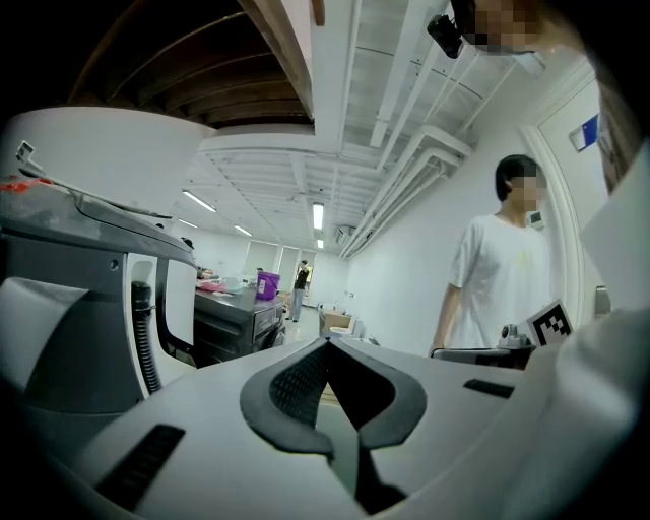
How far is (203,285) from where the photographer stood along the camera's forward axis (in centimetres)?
70.3

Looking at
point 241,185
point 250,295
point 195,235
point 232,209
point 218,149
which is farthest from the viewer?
point 195,235

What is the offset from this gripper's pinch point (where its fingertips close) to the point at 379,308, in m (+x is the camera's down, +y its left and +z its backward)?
(0.692, -0.918, -2.338)

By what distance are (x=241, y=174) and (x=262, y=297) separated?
8.466 feet

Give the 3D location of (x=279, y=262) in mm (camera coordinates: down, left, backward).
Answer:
(-40, 1434, -4907)

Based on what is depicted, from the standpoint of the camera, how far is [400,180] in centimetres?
149.4

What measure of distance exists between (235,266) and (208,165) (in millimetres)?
3392

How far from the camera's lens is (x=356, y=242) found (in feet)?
12.725

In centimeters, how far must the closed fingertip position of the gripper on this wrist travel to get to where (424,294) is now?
167.1

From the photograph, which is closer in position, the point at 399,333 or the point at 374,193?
the point at 399,333

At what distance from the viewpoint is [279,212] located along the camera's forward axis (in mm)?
3958

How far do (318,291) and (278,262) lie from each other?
5.238 feet

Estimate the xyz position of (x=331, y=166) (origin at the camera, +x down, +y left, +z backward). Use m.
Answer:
(-1.380, -0.108, -1.962)

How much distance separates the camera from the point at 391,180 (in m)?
1.466

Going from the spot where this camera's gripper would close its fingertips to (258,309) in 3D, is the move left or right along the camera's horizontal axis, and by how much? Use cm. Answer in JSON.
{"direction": "left", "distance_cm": 29.5}

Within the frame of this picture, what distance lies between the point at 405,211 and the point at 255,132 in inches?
85.56

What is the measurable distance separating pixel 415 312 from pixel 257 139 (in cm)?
255.3

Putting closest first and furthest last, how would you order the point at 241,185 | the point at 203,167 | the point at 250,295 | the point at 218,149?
the point at 250,295 < the point at 218,149 < the point at 203,167 < the point at 241,185

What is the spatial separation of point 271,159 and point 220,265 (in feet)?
13.788

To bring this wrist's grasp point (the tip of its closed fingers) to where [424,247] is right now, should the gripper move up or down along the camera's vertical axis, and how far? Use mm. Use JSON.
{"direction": "up", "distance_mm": 237}

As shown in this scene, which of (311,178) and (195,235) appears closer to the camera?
(311,178)

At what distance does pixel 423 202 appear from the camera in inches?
63.78

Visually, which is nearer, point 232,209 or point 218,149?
point 218,149

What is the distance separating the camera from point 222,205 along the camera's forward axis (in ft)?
12.584

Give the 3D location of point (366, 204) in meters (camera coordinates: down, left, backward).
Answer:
(-1.072, -0.763, -2.640)

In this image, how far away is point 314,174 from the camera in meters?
2.194

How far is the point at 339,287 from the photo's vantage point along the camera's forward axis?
485.2 cm
